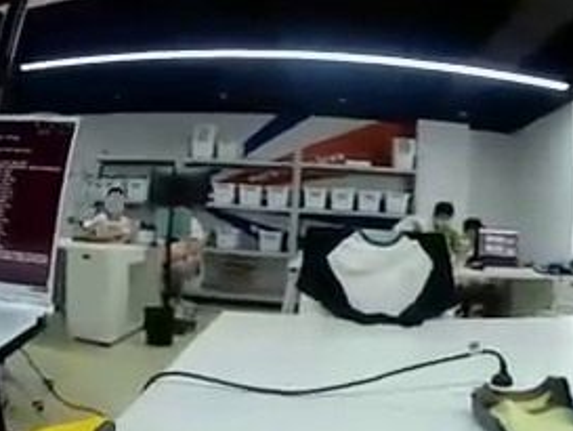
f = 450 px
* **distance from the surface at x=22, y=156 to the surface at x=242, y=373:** 0.46 m.
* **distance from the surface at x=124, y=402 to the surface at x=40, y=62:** 3.61 m.
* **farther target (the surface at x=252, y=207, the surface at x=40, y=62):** The surface at x=252, y=207.
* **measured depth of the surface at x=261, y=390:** 0.59 m.
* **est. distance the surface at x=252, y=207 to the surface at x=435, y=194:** 2.25 m.
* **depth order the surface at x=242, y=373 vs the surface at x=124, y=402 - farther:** The surface at x=124, y=402.
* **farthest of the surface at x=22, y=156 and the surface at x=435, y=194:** The surface at x=435, y=194.
